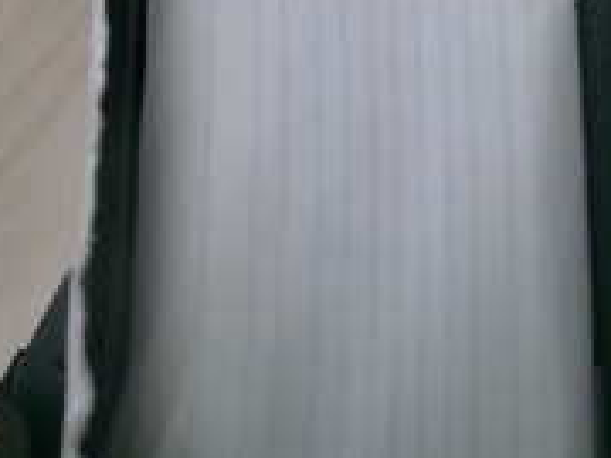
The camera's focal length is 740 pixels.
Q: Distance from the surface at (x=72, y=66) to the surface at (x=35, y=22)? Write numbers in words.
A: three centimetres
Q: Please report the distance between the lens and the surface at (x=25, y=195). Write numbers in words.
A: twenty-seven centimetres
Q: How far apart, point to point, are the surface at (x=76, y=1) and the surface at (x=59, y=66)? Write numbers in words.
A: three centimetres
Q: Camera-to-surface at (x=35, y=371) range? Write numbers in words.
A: eight centimetres
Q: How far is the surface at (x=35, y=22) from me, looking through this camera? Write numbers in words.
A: twenty-nine centimetres
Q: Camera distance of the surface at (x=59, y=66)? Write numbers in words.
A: twenty-nine centimetres
